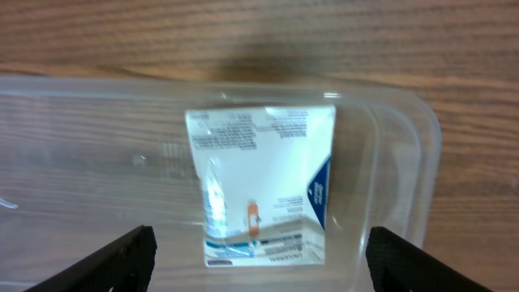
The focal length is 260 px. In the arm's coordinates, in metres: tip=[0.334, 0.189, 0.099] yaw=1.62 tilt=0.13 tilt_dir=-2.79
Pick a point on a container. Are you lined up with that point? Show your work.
Container: pixel (98, 178)
Going straight down, the gripper lands at: (261, 173)
Gap right in the image ~ -0.135 m
Gap up in the image ~ -0.028 m
Image right, in the arm's axes = (cos(yaw), sin(yaw)) = (cos(1.62), sin(1.62)) = (-0.049, 0.999)
Image up, in the arm's axes = (-sin(yaw), cos(yaw)) = (-0.999, -0.049)
Move = gap right * image right + gap up * image up = -0.135 * (-0.049, 0.999) + (-0.028) * (-0.999, -0.049) = (0.035, -0.133) m
New position = tip + move = (0.334, 0.189) + (0.035, -0.133) = (0.369, 0.056) m
Length of the move = sqrt(0.035**2 + (-0.133)**2) = 0.138 m
Lined up (within 0.02 m)? 0.138 >= 0.02, so no
